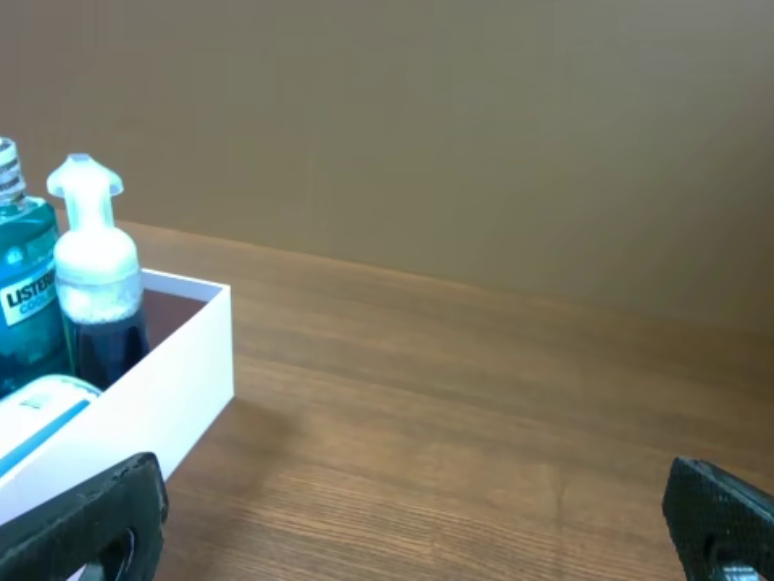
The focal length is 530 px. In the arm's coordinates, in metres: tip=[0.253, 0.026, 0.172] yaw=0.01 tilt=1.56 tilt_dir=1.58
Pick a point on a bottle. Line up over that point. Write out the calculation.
Bottle: pixel (95, 250)
Where the gripper would land: below the image
Error right in the image ≈ -0.184 m
Error up in the image ≈ 0.204 m
Image right, in the arm's axes = (cos(yaw), sin(yaw)) = (cos(0.01), sin(0.01)) = (1.000, 0.010)
Image up, in the arm's axes = (-sin(yaw), cos(yaw)) = (-0.010, 1.000)
Move = error right × image right + error up × image up = -0.184 × (1.000, 0.010) + 0.204 × (-0.010, 1.000) = (-0.186, 0.202) m
Goal = tip + move = (0.253, 0.026) + (-0.186, 0.202) = (0.067, 0.228) m
Length of the move = √((-0.186)² + 0.202²) = 0.275 m
Lined up to begin with (within 0.02 m)? 0.275 ≥ 0.02, so no
